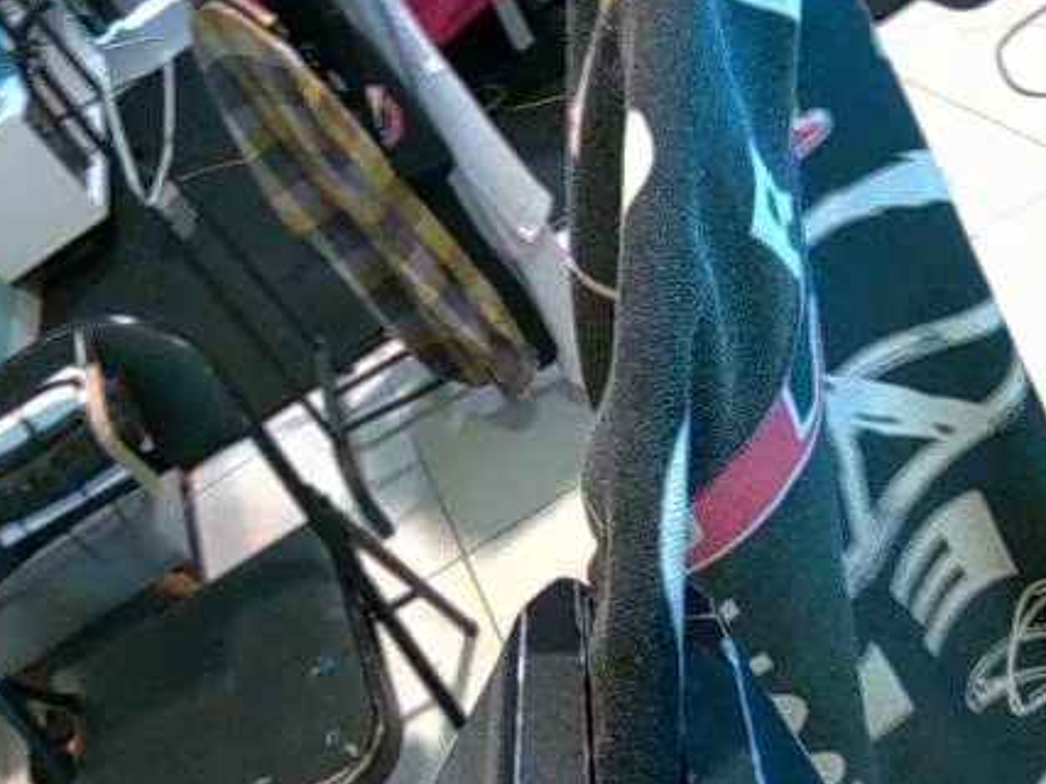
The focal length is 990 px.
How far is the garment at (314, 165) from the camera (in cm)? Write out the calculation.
Physical span ≈ 62.7 cm
Opposite edges: (191, 16), (492, 381)
Span in the image = √((492 − 191)² + (381 − 16)²) = 473 px
Distance from the camera = focal length × physical span ÷ span in the image = 990 × 62.7 ÷ 473 = 131.2 cm
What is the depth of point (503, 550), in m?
1.457
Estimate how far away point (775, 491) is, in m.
0.105
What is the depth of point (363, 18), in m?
1.185
